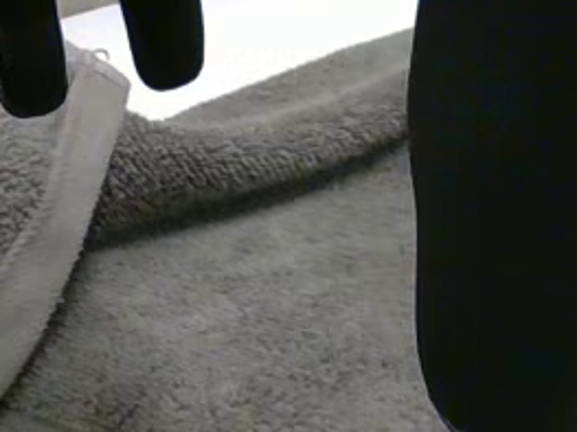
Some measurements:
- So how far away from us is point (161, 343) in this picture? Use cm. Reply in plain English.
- Looks like 22.1 centimeters.
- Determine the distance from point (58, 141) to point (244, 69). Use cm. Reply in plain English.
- I'd say 27.8 centimeters.
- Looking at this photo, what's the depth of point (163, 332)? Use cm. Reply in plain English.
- Somewhere near 22.5 centimeters.
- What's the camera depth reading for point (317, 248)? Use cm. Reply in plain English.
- Around 25.5 centimeters.
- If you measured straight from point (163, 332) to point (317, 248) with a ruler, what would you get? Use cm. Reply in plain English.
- Straight line: 5.5 centimeters.
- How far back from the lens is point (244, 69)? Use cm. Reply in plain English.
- Depth: 51.0 centimeters.
